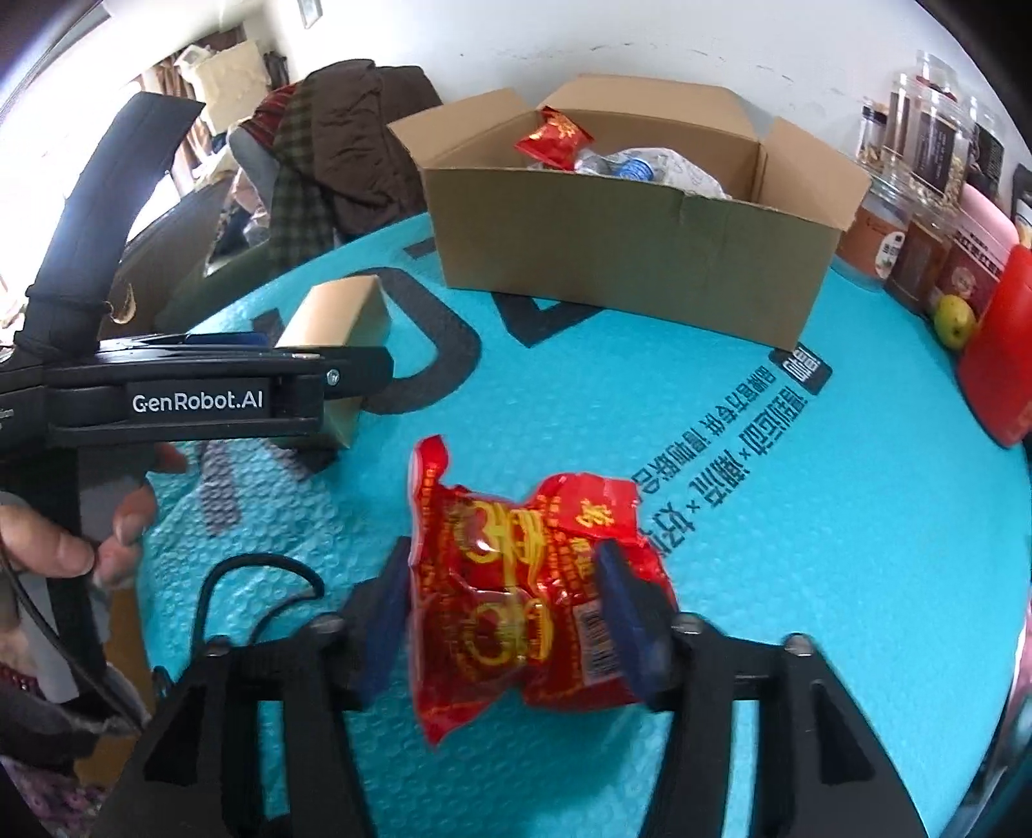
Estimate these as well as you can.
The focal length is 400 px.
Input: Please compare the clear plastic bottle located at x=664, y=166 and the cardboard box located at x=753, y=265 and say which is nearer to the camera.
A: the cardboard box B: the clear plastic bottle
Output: A: the cardboard box
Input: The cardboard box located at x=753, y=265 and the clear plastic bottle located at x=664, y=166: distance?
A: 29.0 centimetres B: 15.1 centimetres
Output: B: 15.1 centimetres
